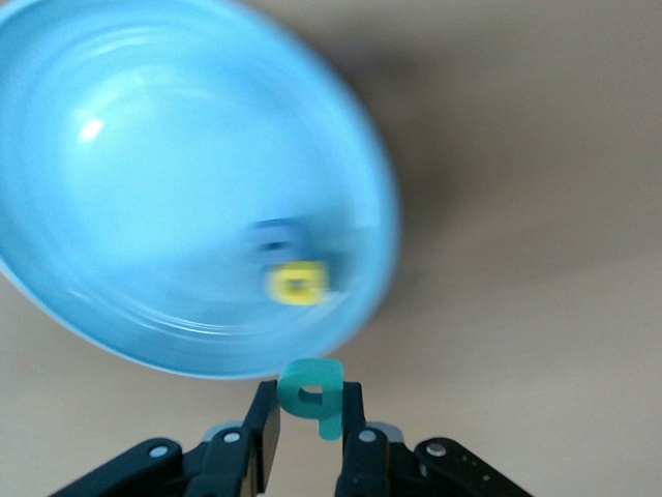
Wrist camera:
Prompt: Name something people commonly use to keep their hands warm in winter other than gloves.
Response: Mittens

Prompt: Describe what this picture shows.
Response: A black gripper holds a teal letter-shaped piece beside a round blue dish that contains a yellow piece and a blue piece, all over a plain beige surface.

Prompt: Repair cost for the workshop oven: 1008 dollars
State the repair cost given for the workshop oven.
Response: 1008 dollars

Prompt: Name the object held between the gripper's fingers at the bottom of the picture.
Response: It is a teal letter-shaped piece with a round loop and a straight stem.

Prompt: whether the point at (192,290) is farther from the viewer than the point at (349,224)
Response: Yes

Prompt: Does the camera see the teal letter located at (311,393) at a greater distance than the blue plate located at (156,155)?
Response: No

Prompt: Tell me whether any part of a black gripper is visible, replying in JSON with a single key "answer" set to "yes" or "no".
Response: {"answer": "yes"}

